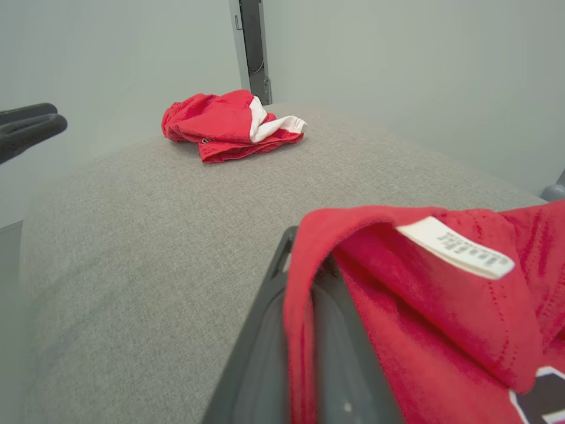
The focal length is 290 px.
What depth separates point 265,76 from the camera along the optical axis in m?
1.142

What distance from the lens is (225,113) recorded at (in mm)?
390

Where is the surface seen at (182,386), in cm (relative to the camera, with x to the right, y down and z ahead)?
(-6.2, 10.8, 18.0)

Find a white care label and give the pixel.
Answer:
[455,247]

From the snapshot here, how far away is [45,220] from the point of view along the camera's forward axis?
34.0cm

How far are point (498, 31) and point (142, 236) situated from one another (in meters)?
0.666

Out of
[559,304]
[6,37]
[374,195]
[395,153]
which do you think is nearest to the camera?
[559,304]

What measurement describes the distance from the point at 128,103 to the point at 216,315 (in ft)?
2.460

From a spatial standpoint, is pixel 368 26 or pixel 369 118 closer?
pixel 368 26

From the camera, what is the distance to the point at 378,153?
366 millimetres

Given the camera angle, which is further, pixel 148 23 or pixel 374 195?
pixel 148 23

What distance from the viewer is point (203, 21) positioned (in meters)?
0.753

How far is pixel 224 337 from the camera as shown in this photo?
0.197 metres

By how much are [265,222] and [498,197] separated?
244 millimetres

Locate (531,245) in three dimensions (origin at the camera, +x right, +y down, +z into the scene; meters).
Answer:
(0.113, 0.015, 0.125)

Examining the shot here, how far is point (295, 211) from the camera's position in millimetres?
282

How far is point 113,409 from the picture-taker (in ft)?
0.583

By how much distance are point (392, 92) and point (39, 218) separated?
751mm
